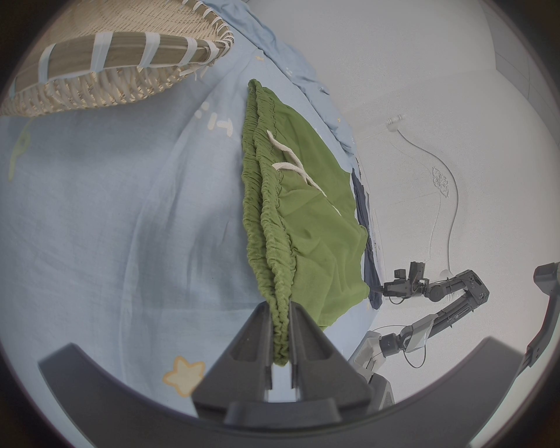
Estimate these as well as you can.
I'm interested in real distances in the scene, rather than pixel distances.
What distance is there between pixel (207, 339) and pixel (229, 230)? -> 9.5 cm
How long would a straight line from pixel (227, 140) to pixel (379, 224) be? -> 107.4 cm
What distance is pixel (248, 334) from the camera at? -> 6.0 cm
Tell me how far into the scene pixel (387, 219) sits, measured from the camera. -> 89.1 cm
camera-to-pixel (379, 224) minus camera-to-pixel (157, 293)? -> 84.7 cm
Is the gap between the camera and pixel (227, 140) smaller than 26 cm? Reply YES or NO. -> YES
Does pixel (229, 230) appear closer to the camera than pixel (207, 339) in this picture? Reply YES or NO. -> NO
